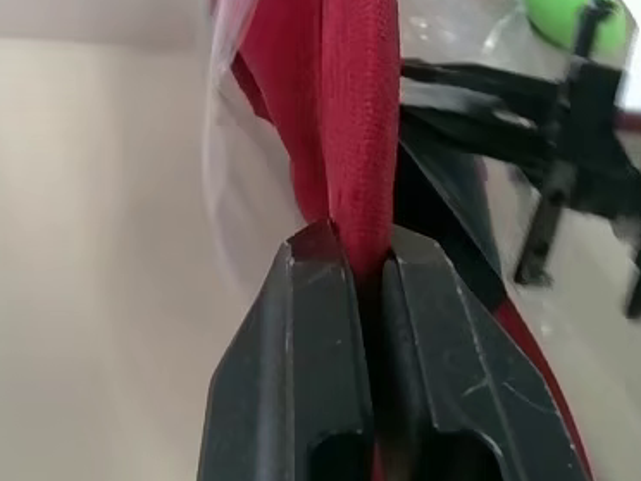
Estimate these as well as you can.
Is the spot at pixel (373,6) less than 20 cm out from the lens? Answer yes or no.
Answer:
yes
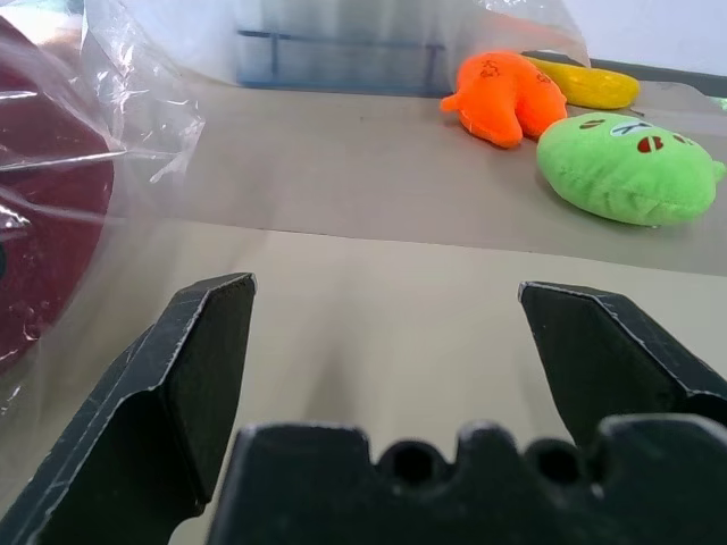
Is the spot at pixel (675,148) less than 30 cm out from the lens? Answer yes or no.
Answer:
yes
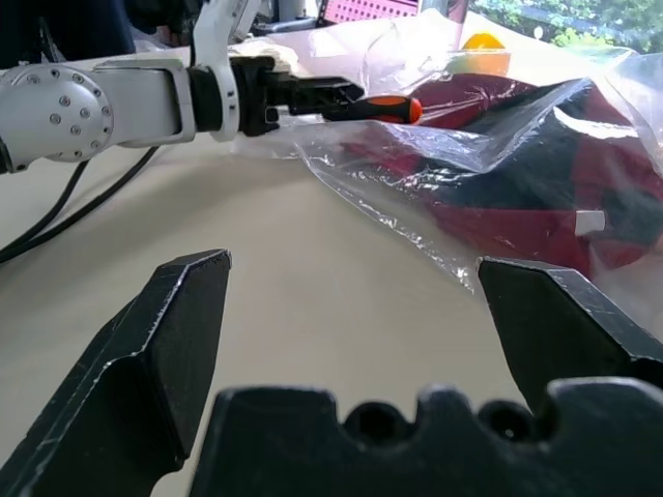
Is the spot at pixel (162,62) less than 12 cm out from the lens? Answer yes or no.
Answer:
no
